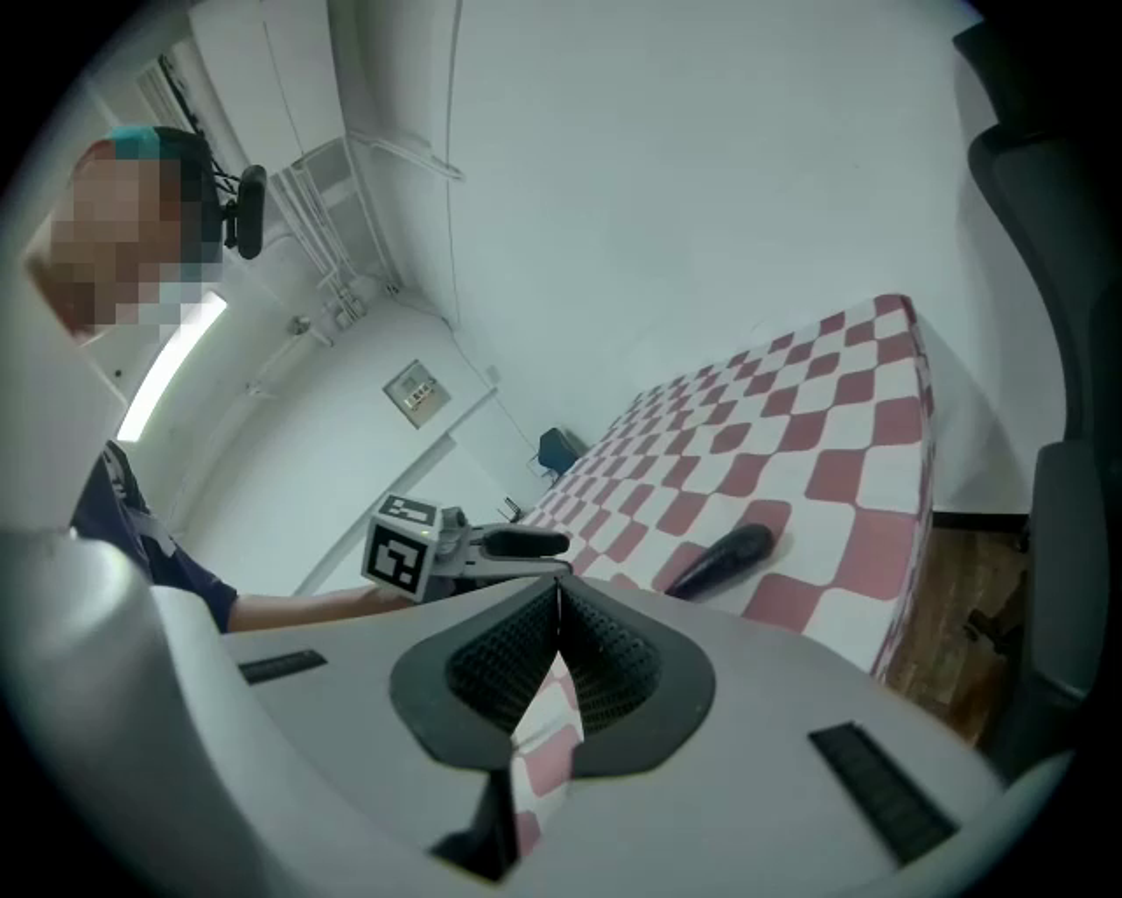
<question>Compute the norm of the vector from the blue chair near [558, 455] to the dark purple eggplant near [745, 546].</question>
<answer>2.024 metres</answer>
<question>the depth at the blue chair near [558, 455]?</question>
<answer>2.240 metres</answer>
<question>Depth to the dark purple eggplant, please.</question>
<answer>0.227 metres</answer>
